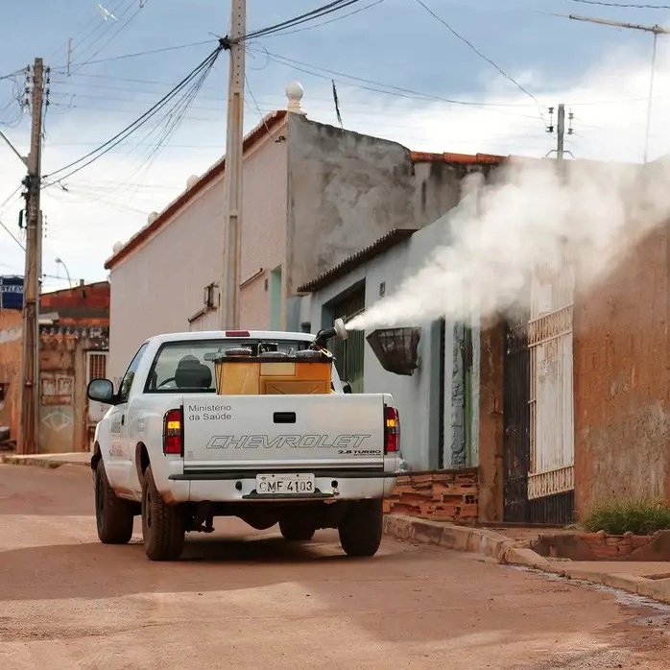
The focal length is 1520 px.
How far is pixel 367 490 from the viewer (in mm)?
11047

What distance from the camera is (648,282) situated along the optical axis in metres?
12.6

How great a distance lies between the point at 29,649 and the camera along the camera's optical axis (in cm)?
685

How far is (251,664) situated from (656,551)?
5578 millimetres

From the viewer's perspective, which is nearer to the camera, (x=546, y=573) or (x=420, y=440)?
(x=546, y=573)

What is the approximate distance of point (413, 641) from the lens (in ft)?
23.0

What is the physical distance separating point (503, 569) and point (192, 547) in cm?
334

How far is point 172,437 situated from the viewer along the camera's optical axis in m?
10.7

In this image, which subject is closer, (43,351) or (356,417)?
(356,417)

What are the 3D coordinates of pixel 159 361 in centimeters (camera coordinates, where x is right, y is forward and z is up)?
(-144, 1246, -22)

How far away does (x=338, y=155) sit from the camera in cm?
2905

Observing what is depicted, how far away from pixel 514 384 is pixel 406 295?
164 inches

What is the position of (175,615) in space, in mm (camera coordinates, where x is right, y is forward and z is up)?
(-835, 7930, -1466)

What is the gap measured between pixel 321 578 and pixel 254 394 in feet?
6.85

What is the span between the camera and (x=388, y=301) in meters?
20.7

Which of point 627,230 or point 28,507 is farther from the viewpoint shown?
point 28,507

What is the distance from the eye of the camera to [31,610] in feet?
27.0

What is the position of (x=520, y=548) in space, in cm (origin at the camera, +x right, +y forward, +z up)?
(137, 1120, -158)

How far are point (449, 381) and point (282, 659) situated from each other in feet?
39.3

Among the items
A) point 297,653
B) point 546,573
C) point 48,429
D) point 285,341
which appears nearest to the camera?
point 297,653

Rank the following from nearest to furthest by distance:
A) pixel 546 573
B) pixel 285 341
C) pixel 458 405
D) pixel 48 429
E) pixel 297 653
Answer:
1. pixel 297 653
2. pixel 546 573
3. pixel 285 341
4. pixel 458 405
5. pixel 48 429

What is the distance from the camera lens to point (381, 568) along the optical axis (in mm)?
10656

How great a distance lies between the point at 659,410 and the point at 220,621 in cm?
560
